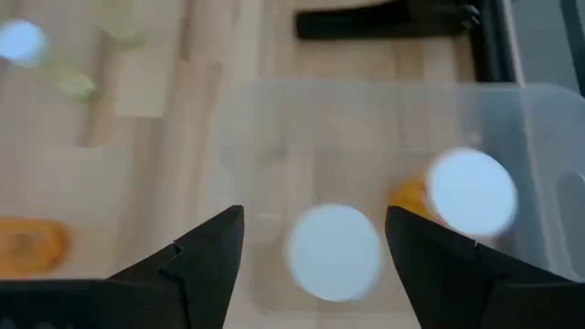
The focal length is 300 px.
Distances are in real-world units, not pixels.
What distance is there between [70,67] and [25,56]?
0.036 metres

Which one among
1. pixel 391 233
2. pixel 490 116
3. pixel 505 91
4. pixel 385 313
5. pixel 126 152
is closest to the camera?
pixel 391 233

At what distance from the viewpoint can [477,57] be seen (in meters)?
0.241

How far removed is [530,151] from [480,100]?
5.9cm

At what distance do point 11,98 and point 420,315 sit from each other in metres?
0.315

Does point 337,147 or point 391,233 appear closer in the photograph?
point 391,233

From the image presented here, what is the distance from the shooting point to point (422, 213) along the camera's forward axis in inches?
6.72

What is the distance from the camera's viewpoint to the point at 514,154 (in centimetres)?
19.6

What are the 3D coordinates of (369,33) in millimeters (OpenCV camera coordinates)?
(64, -110, 243)

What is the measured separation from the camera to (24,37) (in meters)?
0.177

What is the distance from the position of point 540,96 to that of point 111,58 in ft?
0.978

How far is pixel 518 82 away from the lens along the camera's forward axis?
0.734ft

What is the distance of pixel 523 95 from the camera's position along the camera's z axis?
0.506ft

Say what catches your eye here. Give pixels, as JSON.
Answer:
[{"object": "clear bin", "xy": [512, 119]}]

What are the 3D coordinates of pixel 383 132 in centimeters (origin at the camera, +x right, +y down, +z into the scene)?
(7.1, -2.6, 23.0)

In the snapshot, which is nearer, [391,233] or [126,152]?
[391,233]

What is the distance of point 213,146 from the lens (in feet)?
0.740

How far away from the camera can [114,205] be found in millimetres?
214
